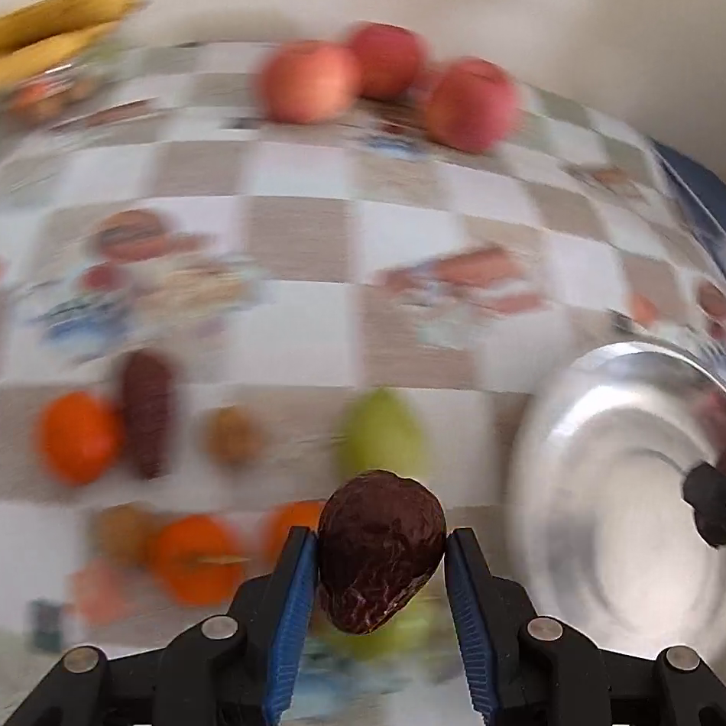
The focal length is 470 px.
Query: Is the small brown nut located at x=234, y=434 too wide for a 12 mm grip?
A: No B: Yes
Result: B
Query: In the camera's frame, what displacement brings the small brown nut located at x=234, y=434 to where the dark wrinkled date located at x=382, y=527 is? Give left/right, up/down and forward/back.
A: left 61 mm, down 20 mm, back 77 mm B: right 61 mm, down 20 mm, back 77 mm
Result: B
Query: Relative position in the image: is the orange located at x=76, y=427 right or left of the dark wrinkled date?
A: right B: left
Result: B
